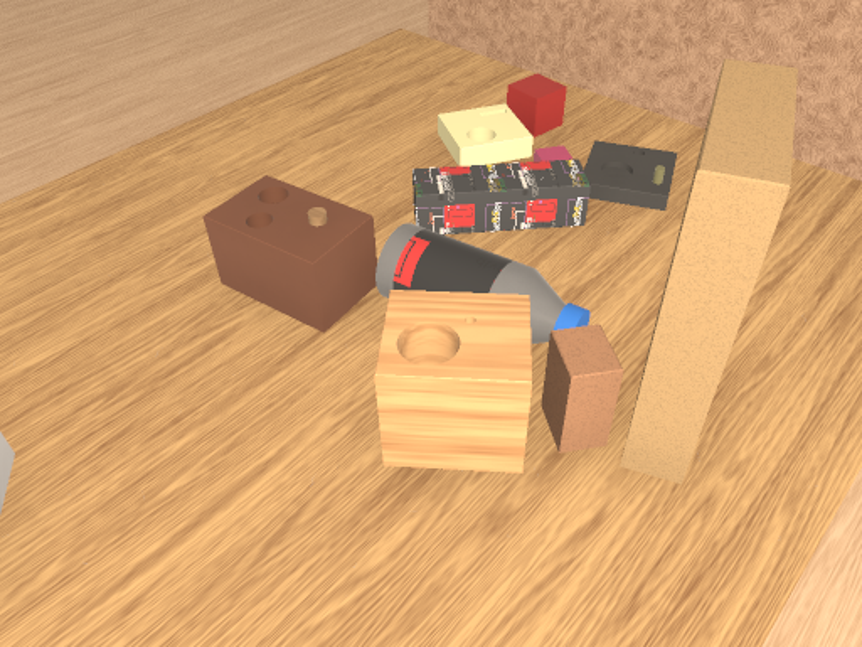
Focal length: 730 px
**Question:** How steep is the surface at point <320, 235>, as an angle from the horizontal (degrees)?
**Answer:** 0

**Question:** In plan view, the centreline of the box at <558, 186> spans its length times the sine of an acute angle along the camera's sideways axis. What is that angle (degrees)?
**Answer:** 86

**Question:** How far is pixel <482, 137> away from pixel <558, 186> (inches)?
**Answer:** 5.7

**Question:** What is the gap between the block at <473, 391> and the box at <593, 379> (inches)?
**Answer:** 0.5

